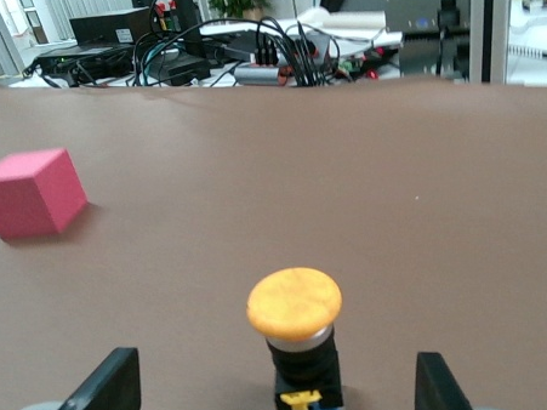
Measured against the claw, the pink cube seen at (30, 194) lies left.
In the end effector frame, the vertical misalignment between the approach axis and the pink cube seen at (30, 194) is 0.046 meters up.
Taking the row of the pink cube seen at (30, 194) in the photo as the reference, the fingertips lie below it.
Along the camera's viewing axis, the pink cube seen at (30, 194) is 0.399 meters out.
